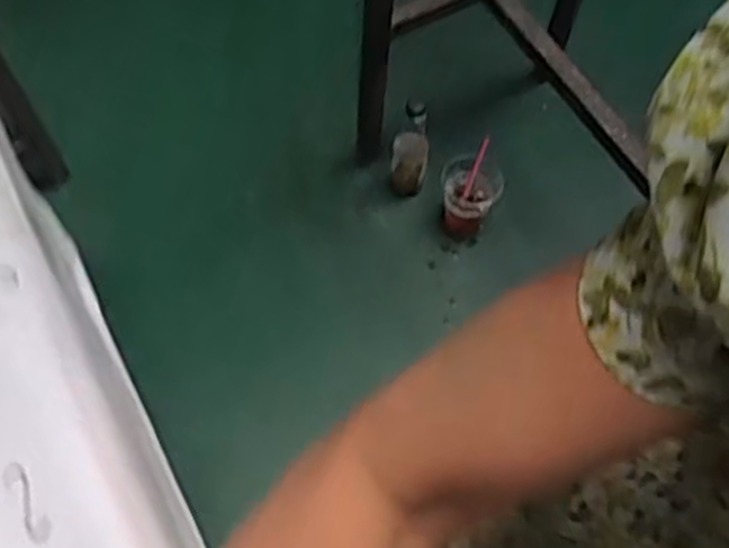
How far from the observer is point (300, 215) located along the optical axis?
56.43 inches

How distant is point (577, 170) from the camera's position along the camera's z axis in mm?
1436

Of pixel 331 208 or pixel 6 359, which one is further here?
pixel 331 208

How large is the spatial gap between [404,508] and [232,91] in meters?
1.316

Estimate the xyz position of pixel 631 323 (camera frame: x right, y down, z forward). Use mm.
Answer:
(79, 14, 258)

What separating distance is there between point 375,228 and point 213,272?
0.919ft

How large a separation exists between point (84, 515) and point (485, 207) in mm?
999

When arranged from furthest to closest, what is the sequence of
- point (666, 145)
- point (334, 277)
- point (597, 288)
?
1. point (334, 277)
2. point (597, 288)
3. point (666, 145)

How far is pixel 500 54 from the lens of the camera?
1.380 m

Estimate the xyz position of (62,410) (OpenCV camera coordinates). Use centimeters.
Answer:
(-15.9, 7.1, 46.7)

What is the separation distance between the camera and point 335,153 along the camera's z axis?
1.692m

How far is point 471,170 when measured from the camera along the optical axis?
1.381m

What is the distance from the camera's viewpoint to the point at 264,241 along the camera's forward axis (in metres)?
1.454

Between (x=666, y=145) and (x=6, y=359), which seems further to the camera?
(x=6, y=359)

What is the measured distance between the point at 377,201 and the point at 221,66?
372 mm

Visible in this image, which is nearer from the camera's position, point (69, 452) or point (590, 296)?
point (590, 296)

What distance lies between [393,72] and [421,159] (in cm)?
14.2

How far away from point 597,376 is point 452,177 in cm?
112.9

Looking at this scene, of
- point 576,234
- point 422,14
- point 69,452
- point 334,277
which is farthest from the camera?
point 334,277

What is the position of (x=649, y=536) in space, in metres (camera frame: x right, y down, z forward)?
(0.137, 0.125, 0.425)

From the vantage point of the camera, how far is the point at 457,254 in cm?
140.2

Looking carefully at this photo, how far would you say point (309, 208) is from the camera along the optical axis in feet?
4.690

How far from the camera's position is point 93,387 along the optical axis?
1.611 feet
